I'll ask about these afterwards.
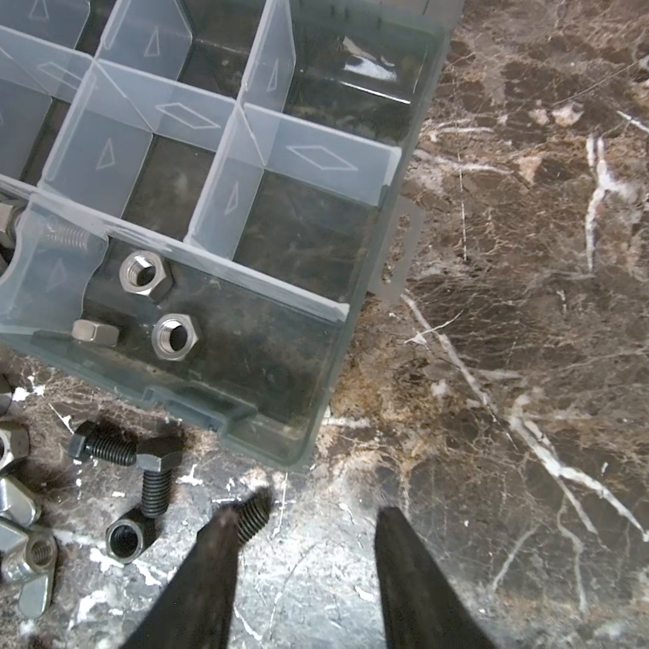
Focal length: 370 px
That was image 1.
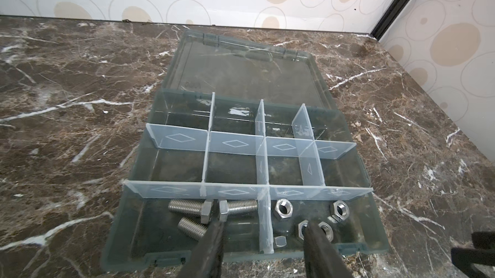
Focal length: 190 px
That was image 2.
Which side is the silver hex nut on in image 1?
left
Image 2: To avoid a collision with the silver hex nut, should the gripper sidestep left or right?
left
